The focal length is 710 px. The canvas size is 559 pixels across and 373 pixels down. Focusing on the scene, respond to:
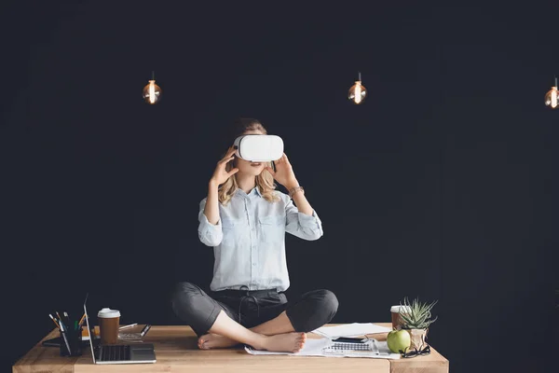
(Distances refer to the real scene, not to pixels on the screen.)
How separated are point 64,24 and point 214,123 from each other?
41.8 inches

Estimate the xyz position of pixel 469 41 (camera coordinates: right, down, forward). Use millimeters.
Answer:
(1185, -905, 4422)

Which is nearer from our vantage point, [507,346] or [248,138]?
[248,138]

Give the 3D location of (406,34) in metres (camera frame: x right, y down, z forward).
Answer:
(0.79, -0.94, 4.40)

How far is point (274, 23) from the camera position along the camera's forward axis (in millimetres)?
4340

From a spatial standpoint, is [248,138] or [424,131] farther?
[424,131]

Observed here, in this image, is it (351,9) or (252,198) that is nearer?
(252,198)

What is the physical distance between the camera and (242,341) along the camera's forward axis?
3.25 meters

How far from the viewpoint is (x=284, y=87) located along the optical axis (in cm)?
433

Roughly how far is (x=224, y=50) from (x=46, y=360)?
2119 millimetres

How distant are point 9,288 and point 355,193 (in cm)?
215

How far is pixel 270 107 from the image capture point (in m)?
4.33

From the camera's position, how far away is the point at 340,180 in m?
4.36

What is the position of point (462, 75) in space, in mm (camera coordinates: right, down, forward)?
(1143, -695, 4418)

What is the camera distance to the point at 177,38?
427 cm

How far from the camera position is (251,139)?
3.39 metres

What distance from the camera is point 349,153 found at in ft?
14.3

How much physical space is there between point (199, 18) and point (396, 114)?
1.34 metres

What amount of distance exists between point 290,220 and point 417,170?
1.17 meters

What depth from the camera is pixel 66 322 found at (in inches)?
125

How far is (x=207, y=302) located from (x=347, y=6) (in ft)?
7.04
